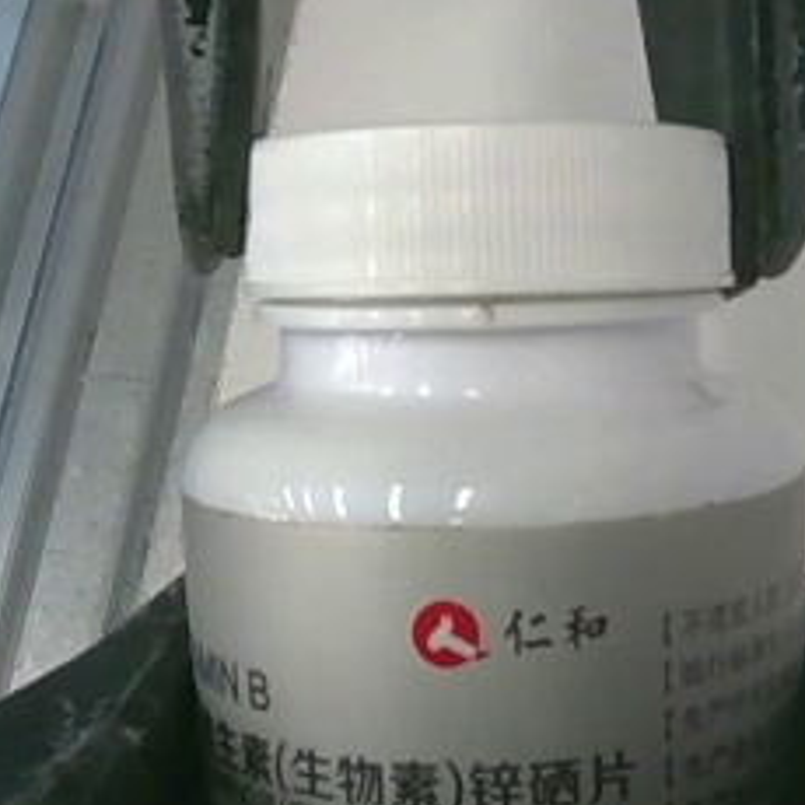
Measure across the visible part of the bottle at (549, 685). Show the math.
True size: about 4.5 cm
Edges: (201, 685), (796, 685)
Apparent size = 796 - 201 = 595 px
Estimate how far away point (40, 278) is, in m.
0.391
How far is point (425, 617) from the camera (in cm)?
9.0
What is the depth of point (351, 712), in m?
0.092
